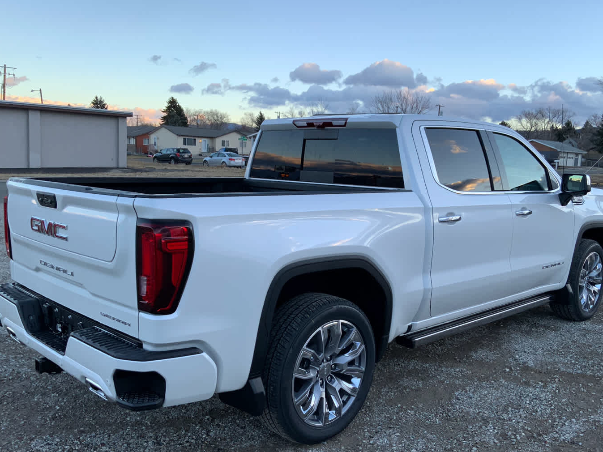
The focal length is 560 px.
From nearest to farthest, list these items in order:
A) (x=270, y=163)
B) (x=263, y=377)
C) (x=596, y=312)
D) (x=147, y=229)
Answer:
(x=147, y=229) < (x=263, y=377) < (x=270, y=163) < (x=596, y=312)

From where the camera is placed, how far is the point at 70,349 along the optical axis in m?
2.80

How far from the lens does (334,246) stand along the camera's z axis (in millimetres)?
3139

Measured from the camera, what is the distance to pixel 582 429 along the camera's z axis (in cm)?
350

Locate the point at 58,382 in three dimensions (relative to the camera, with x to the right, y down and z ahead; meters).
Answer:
(-1.74, 1.12, 4.07)

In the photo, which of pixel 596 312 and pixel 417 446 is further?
pixel 596 312

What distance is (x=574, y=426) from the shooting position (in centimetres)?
354

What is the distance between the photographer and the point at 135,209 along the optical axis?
2537 millimetres

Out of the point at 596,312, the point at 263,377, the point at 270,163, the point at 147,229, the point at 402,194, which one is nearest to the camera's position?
the point at 147,229

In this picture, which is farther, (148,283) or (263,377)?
(263,377)

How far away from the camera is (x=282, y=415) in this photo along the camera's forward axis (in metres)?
2.99

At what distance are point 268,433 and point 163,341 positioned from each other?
1218 millimetres

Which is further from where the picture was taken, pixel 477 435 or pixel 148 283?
pixel 477 435

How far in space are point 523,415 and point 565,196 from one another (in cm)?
223

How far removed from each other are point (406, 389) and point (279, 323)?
1513 millimetres

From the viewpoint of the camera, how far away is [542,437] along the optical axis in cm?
340

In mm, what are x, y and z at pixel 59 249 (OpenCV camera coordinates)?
(-1294, 126, 3050)

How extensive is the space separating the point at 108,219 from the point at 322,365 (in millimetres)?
1437

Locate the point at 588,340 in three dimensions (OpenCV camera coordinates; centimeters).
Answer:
(271, 108, 522)

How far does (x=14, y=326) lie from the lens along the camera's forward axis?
340cm

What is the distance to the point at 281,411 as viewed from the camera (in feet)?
9.76

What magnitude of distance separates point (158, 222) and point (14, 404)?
2.10 metres

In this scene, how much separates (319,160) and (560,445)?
2.65 meters
